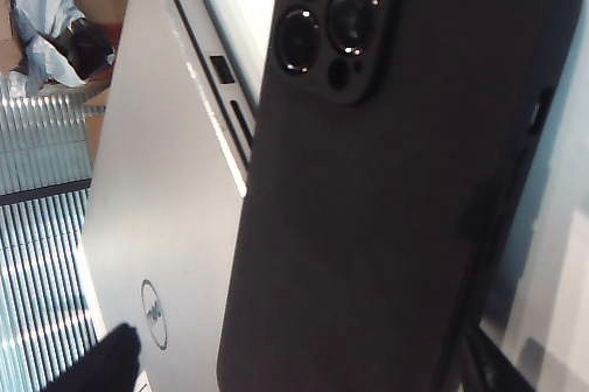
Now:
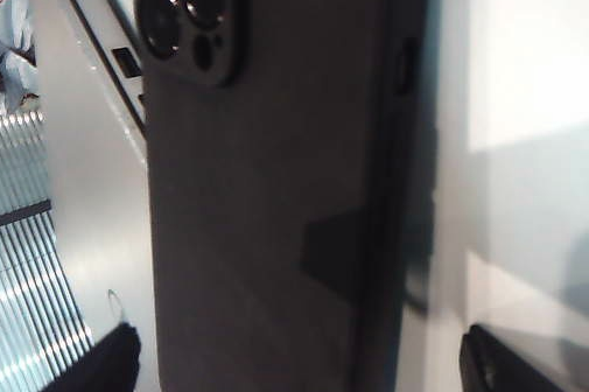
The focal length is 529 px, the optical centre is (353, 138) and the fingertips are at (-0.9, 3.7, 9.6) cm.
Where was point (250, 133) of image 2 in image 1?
[371, 149]
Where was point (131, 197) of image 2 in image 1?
[204, 191]
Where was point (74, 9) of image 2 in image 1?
[179, 15]
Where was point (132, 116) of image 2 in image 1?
[224, 118]
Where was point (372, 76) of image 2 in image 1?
[511, 116]
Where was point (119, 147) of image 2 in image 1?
[204, 145]
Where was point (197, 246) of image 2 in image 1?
[289, 242]
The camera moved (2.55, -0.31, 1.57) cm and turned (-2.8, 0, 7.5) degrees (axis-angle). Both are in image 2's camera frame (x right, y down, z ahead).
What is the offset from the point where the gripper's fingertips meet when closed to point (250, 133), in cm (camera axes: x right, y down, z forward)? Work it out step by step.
Same point in image 1: (371, 149)
Lens distortion: small
Without the rotation = (371, 149) rotated by (2.8, 0, -7.5) degrees = (371, 121)
Parallax in x = 371 - 250 = 121 px
Pixels from centre = 371 - 353 = 18 px
Depth = (focal length * move right - pixels from centre * move ahead) / parallax = (529 * 2.55 - 18 * 1.57) / 121 = (1348.95 - 28.26) / 121 = 1320.69 / 121 = 10.9 cm
Right of the camera = (x - centre x) * depth / focal length = (250 - 353) * 10.9 / 529 = -2.1 cm
Down from the camera = (y - centre y) * depth / focal length = (133 - 138) * 10.9 / 529 = -0.1 cm
From the fingertips = (right, down, depth) - fingertips = (-2.1, -0.1, 10.9) - (-0.9, 3.7, 9.6) = (-1.2, -3.8, 1.3) cm
Between the fingers? no
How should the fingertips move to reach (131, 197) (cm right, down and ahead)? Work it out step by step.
Same point in image 1: (204, 191)
Lens distortion: small
Without the rotation = (204, 191) rotated by (2.8, 0, -7.5) degrees = (211, 184)
Parallax in x = 211 - 131 = 80 px
Pixels from centre = 211 - 353 = -142 px
Depth = (focal length * move right - pixels from centre * move ahead) / parallax = (529 * 2.55 - (-142) * 1.57) / 80 = (1348.95 - (-222.94)) / 80 = 1571.89 / 80 = 19.6 cm
Right of the camera = (x - centre x) * depth / focal length = (131 - 353) * 19.6 / 529 = -8.2 cm
Down from the camera = (y - centre y) * depth / focal length = (197 - 138) * 19.6 / 529 = 2.2 cm
From the fingertips = (right, down, depth) - fingertips = (-8.2, 2.2, 19.6) - (-0.9, 3.7, 9.6) = (-7.3, -1.5, 10.0) cm
Between the fingers? no
